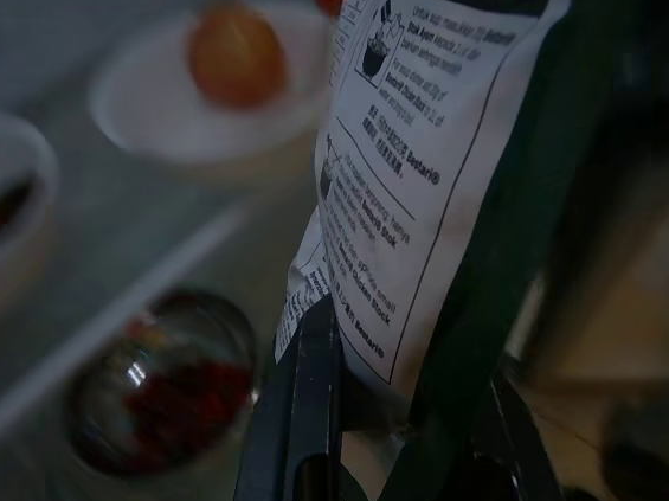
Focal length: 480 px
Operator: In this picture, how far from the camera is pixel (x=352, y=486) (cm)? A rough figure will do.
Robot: 8 centimeters or so.
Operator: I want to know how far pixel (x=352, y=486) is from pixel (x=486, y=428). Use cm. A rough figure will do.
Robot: That's roughly 3 centimeters.
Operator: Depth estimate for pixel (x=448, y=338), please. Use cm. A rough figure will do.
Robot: Somewhere near 6 centimeters.
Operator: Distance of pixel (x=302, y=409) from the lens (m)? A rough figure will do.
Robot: That's 0.07 meters.
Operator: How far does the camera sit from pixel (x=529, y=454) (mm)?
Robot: It's 63 millimeters away.
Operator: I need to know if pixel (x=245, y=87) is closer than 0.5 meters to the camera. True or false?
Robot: True.
